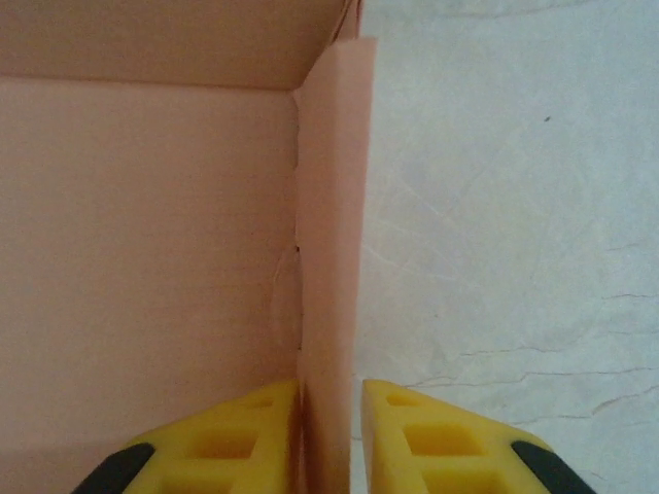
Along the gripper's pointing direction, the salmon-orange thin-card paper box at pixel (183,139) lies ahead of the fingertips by 2 centimeters.
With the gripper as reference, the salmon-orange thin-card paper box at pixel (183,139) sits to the left.
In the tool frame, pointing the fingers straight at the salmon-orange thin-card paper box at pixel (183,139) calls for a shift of 3 centimeters to the left and 6 centimeters up.
